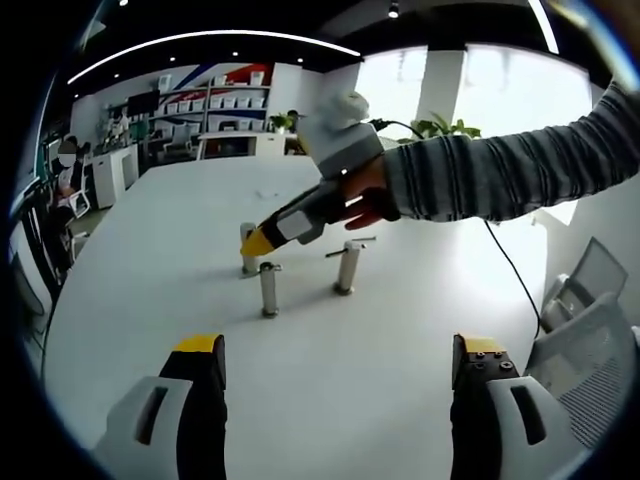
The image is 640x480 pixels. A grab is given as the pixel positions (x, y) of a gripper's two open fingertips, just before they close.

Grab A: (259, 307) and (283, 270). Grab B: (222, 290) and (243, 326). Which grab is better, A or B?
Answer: A

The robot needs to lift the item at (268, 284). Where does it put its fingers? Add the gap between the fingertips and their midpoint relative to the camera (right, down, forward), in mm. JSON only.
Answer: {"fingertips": [[256, 275], [282, 306]], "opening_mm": 48, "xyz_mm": [-62, 43, 192]}

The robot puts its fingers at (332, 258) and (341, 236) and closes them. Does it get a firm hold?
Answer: No

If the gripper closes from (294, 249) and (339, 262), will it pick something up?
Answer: No

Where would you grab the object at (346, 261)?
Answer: [[324, 257], [372, 277]]

